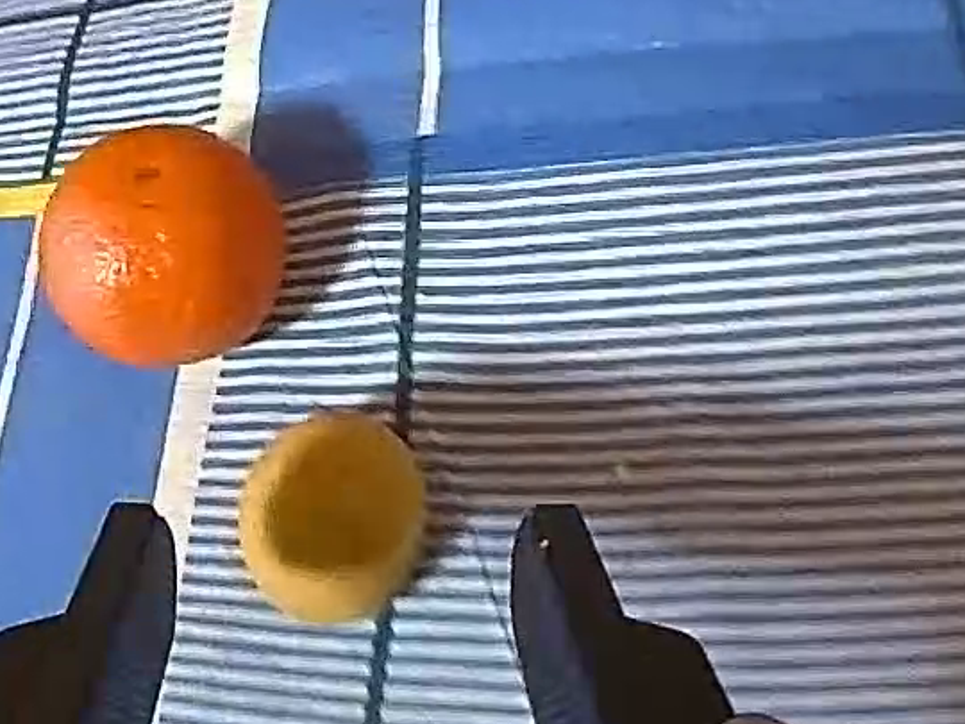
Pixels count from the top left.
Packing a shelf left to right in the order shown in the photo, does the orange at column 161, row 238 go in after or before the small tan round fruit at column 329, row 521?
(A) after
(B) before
(B)
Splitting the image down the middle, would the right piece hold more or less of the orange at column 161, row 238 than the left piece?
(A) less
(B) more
(A)
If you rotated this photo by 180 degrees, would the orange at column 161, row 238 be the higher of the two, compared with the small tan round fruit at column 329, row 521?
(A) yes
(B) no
(B)
